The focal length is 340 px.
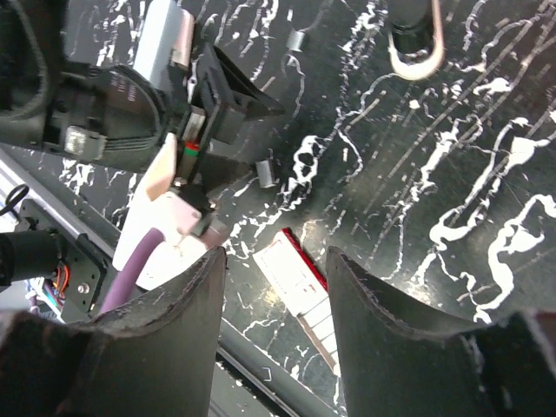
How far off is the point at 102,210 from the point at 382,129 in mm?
352

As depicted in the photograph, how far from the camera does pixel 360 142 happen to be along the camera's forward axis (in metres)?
0.281

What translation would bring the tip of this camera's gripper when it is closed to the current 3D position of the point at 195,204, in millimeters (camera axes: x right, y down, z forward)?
(-38, -23, 7)

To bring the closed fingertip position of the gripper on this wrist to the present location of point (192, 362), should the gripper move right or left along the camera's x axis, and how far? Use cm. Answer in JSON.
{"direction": "left", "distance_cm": 2.2}

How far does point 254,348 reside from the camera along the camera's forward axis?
33.3 centimetres

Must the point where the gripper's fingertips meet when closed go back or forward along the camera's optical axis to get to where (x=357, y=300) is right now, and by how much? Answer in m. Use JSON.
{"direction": "back", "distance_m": 0.057}

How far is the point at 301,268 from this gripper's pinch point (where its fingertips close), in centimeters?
15.0

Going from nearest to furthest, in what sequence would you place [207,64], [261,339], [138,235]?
[138,235] → [207,64] → [261,339]

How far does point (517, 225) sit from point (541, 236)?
16 mm

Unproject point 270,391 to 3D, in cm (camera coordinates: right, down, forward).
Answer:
(-1.1, 17.4, 32.8)

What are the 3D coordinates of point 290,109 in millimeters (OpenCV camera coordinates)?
(8, -94, 310)

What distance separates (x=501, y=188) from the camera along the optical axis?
0.237m

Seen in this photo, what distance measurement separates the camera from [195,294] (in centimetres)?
9.3

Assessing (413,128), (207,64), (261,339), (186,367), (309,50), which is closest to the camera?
(186,367)

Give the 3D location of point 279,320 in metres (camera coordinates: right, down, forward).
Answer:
(-0.002, 0.101, 0.318)

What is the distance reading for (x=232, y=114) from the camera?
0.179 m

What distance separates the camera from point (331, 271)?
133 mm

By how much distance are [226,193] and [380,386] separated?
0.287 metres

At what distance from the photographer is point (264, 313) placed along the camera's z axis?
32.4 cm

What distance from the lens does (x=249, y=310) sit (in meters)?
0.332

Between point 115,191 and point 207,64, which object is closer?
point 207,64

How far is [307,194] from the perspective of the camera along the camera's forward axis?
303mm

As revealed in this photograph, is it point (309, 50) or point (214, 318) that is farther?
point (309, 50)

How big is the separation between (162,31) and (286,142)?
0.537 feet

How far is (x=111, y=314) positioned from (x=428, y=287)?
23.9 centimetres

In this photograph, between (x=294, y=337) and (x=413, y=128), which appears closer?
(x=413, y=128)

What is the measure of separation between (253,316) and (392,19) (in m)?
0.270
